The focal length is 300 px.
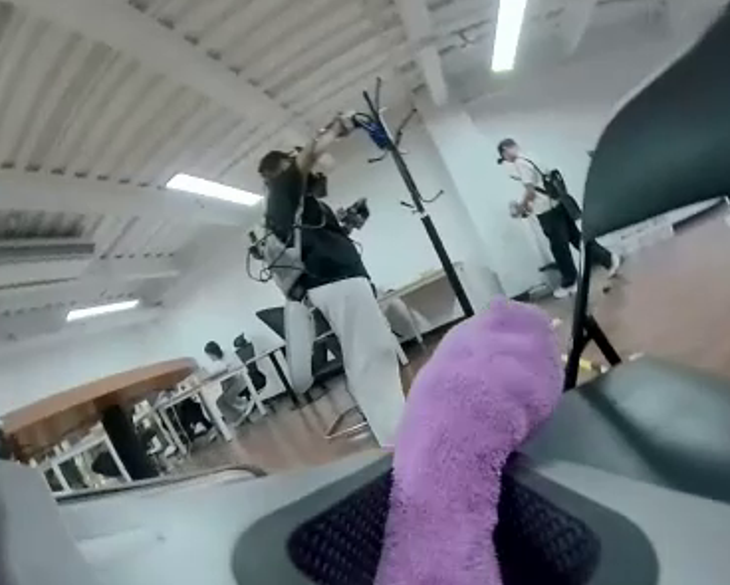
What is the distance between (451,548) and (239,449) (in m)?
3.403

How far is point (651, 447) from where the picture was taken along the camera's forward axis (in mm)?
196

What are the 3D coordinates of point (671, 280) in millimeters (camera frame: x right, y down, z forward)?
(2023, -102, 1339)

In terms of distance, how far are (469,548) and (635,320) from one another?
184.0 cm

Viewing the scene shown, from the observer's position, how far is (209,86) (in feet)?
6.862

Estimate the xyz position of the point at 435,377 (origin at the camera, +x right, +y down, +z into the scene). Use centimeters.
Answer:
(2.2, 2.7, 9.2)

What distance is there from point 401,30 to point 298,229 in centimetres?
248.8

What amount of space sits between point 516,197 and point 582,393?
11.071ft

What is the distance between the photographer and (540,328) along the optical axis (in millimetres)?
94

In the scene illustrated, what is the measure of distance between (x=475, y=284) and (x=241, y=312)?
3.459 m

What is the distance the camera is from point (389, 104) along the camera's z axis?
3.524 m

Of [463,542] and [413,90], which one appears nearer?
[463,542]

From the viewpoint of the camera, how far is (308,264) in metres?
1.357

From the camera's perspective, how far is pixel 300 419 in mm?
2902

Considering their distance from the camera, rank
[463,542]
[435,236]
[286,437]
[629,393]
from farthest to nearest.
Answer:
[286,437] > [435,236] > [629,393] > [463,542]

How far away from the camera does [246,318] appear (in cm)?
463.3

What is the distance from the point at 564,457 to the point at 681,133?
0.403 m

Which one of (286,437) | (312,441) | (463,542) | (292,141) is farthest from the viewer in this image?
(292,141)

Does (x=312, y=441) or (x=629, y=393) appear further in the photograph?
(x=312, y=441)

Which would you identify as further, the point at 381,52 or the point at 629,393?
the point at 381,52

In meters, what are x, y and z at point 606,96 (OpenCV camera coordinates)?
(2.850, -2.597, 2.590)

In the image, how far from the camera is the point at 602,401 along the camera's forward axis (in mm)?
315

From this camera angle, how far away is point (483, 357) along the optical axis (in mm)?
89
